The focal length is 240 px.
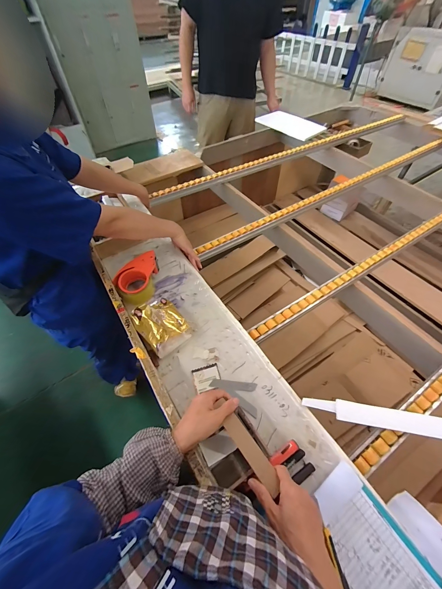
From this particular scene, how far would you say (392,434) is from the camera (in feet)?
1.677

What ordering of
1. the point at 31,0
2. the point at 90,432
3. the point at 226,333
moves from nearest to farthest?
the point at 226,333
the point at 90,432
the point at 31,0

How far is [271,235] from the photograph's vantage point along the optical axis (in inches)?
40.99

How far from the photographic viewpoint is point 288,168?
1.821 meters

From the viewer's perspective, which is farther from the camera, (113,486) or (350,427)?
(350,427)

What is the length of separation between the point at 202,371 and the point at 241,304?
32.23 inches

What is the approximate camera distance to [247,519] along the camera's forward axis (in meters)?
0.270

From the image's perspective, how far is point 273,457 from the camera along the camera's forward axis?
45.7 cm

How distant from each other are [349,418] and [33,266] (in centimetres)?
80.8

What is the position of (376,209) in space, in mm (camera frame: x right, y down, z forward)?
(1217, -665, 1894)

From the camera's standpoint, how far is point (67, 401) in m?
1.475

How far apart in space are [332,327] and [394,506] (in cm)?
87.8

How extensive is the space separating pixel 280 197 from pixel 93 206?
5.799ft

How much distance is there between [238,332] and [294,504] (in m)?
0.350

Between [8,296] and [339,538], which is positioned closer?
[339,538]

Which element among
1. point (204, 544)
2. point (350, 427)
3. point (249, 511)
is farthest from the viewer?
point (350, 427)

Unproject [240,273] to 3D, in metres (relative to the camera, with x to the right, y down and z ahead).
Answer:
(0.116, -0.122, 1.430)

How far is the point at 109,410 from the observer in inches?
58.54

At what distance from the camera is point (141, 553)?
0.199 m

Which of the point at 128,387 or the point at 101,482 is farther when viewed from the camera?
the point at 128,387

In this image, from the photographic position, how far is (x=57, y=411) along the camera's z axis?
4.777 feet

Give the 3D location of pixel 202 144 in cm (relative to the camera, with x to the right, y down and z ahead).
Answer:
(-12.6, -105.2, 169.5)

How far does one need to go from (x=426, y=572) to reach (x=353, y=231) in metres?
1.881
